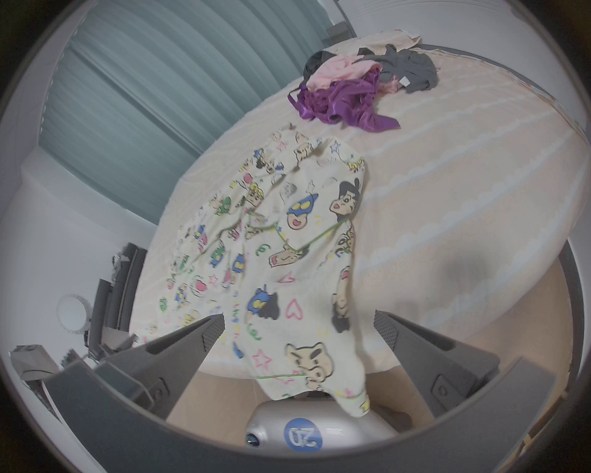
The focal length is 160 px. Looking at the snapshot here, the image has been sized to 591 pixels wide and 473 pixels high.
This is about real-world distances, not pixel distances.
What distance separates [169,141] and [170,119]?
0.24 metres

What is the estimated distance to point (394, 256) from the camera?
0.15 meters

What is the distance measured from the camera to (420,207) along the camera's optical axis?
0.15 meters

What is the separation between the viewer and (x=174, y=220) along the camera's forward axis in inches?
27.03

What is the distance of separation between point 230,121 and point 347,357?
1.78 metres

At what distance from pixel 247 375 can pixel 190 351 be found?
8.29 inches

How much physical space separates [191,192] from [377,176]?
0.83 metres

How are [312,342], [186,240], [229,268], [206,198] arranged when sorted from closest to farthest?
1. [312,342]
2. [229,268]
3. [186,240]
4. [206,198]

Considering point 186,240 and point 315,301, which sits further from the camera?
point 186,240

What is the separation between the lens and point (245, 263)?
9.57 inches

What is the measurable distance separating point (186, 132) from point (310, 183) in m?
1.73

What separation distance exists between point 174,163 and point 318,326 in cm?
208.5

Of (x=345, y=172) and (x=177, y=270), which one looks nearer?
(x=345, y=172)

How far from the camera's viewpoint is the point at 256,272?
0.727 ft

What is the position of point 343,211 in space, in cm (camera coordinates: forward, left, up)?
(18.1, -5.7, 3.0)

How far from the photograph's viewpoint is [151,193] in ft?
5.32

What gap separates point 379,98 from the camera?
0.28 metres

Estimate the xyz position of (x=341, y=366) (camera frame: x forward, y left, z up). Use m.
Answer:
(0.118, -0.043, -0.120)

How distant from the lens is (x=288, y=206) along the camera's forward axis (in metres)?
0.26

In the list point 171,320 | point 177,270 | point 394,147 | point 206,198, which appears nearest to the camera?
point 394,147

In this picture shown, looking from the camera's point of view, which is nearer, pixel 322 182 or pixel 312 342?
pixel 312 342

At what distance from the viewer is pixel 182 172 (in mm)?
1533

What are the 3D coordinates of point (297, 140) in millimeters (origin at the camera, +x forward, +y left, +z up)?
(309, -6, 205)
